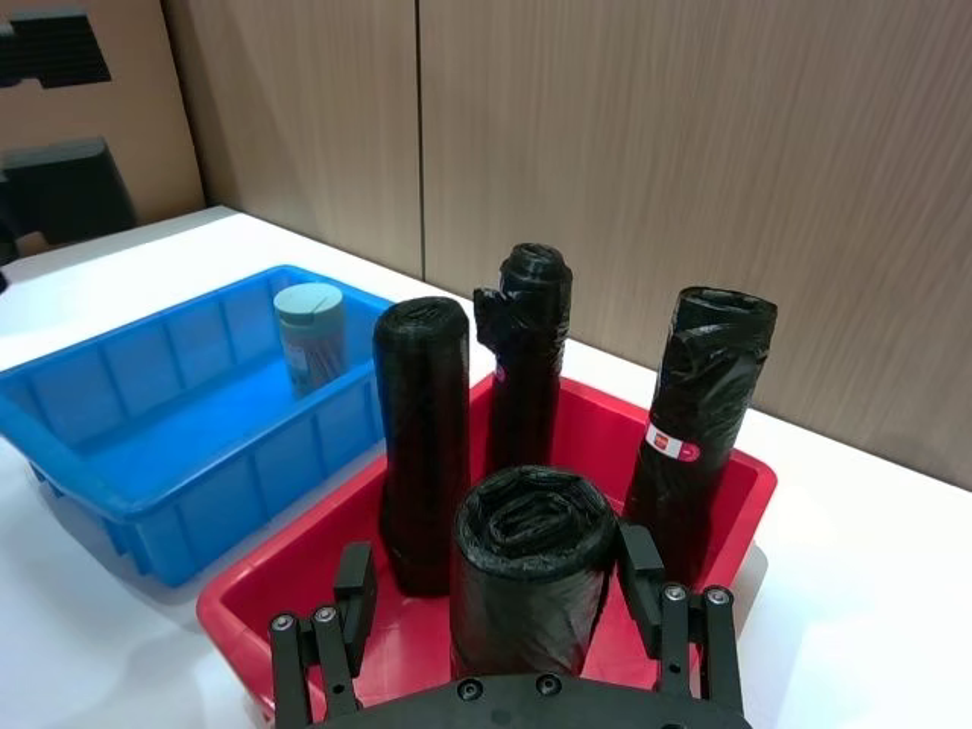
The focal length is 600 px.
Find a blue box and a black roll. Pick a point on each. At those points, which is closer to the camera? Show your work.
Blue box: pixel (122, 412), depth ≈ 42.6 cm
Black roll: pixel (532, 564), depth ≈ 15.1 cm
Comparison: 15.1 < 42.6
Closer: black roll
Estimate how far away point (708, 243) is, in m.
0.452
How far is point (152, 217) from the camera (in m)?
0.776
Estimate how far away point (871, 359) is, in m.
0.417
